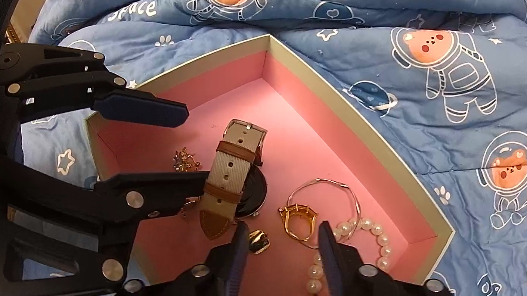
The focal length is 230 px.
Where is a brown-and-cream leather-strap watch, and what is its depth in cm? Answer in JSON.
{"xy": [240, 148], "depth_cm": 10.1}
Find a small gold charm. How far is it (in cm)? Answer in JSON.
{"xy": [184, 160], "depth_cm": 14.8}
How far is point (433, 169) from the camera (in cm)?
19.0
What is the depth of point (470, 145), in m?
0.16
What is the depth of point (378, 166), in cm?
14.7
